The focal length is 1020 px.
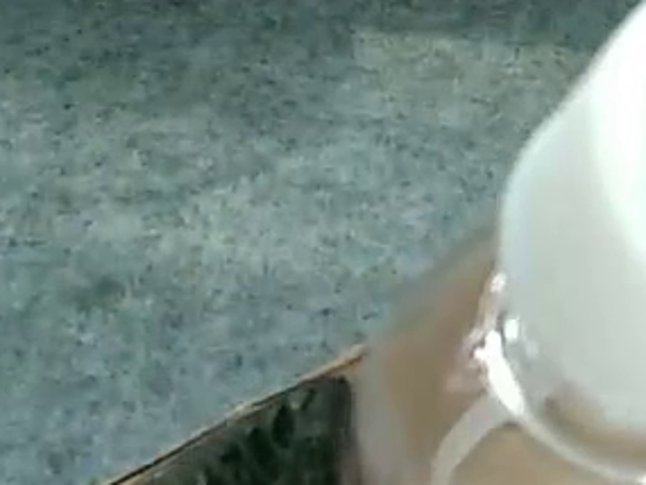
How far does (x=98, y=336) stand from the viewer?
0.183 meters

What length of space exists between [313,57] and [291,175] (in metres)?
0.032

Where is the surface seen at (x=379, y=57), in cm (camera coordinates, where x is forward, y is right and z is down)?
(22.0, 1.2, -4.0)

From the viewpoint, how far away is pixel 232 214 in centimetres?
19.7

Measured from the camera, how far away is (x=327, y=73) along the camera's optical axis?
0.713 ft

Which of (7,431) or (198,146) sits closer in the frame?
(7,431)

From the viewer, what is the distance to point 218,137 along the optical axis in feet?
0.681

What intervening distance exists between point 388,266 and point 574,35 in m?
0.077

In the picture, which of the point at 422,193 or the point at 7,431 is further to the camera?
the point at 422,193

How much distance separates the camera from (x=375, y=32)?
0.737ft

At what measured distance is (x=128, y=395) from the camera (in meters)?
0.177

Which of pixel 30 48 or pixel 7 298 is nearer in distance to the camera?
pixel 7 298

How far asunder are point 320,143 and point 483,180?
0.034 m

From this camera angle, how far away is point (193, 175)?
20.2 cm

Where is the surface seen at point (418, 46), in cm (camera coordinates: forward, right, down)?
(22.3, 2.1, -4.3)

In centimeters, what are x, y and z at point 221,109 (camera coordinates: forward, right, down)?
(21.1, -2.1, -2.7)

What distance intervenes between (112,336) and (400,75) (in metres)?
0.082

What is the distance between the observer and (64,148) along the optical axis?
205 millimetres

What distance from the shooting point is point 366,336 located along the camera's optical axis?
183 millimetres

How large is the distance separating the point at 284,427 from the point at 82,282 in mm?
83
